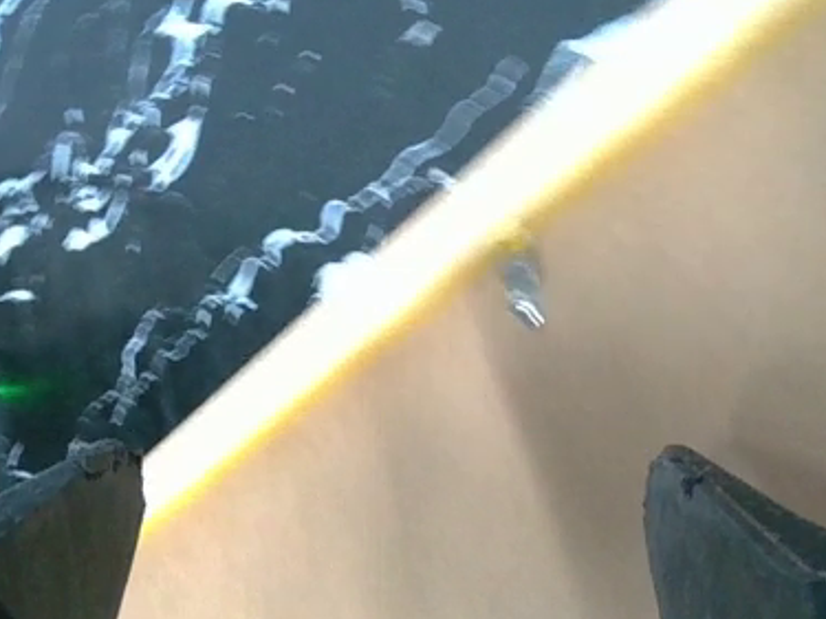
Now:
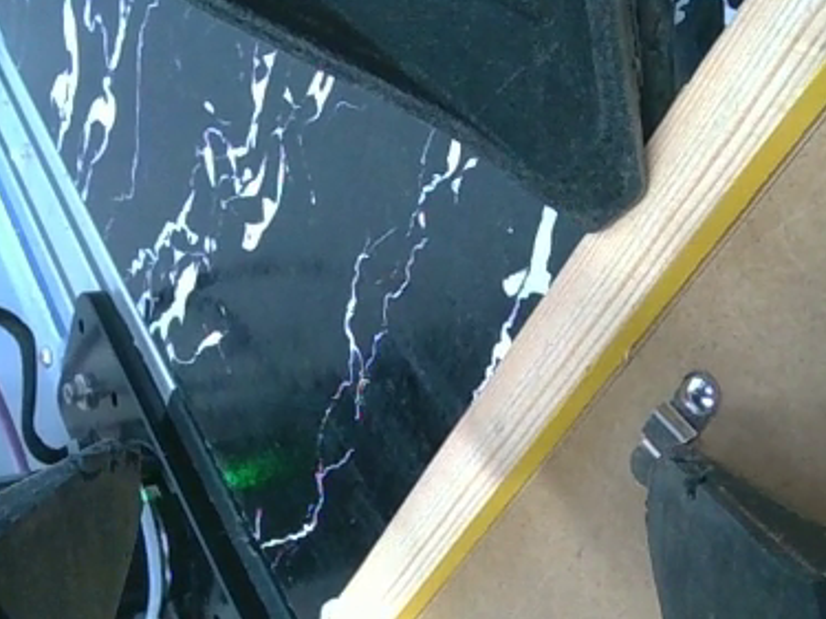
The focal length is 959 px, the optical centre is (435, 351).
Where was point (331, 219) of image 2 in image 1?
[139, 270]
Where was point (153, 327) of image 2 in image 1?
out of view
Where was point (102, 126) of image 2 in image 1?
out of view
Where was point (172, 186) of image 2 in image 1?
[22, 151]
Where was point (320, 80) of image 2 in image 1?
[165, 163]
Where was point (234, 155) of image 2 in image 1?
[81, 166]
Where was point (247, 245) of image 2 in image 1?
[70, 243]
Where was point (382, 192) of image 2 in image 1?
[181, 277]
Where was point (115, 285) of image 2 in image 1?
out of view
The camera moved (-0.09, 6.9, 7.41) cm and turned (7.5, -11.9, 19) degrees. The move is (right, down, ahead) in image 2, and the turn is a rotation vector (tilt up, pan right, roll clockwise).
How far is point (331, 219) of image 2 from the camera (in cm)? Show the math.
Match in image 1: (139, 270)
Lens distortion: small
Corrected for the turn = (139, 270) rotated by (-7.5, 11.9, -19) degrees = (354, 460)
Shift in y = 460 - 219 = 241 px
Pixels from centre = 460 - 351 = 109 px
Depth = (focal length * move down - pixels from centre * move ahead) / shift = (959 * 6.9 - 109 * 7.41) / 241 = (6617.1 - 807.69) / 241 = 5809.41 / 241 = 24.1 cm
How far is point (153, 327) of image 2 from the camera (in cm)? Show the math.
Match in image 1: out of view, so can't triangulate
Depth by eye: about 33.7 cm
